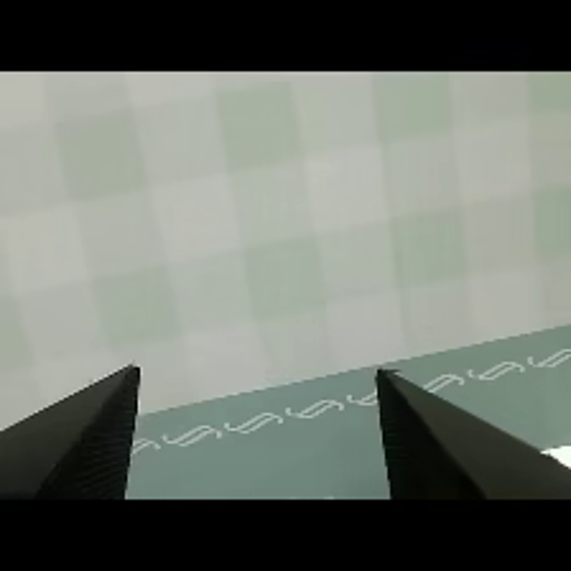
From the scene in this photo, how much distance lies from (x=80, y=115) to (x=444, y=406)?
253 mm

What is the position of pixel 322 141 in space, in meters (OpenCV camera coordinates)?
(0.029, -0.078, 0.310)

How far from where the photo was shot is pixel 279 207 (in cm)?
31.5

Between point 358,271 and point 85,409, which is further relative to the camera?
point 358,271

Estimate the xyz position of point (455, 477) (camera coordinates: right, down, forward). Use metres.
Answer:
(0.025, 0.024, 0.081)

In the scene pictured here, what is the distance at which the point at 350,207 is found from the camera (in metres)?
0.319

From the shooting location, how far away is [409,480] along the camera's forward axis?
0.100 meters

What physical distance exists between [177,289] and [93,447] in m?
0.229

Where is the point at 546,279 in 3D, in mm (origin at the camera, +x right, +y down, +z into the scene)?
(155, -9, 338)

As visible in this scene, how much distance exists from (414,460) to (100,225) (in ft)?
0.801

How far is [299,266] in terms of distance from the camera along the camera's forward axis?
32.3 cm

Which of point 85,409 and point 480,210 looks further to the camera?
point 480,210

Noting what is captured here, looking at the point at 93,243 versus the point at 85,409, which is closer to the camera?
the point at 85,409

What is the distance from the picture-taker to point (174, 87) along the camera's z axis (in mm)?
297

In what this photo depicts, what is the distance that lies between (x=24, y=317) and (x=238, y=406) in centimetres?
12.2

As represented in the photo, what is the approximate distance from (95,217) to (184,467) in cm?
14.6

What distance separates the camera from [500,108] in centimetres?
31.5

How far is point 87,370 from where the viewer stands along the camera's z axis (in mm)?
324

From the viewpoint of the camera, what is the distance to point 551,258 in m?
0.336

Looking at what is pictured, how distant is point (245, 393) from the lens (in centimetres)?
33.6

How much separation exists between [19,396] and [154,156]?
145 mm
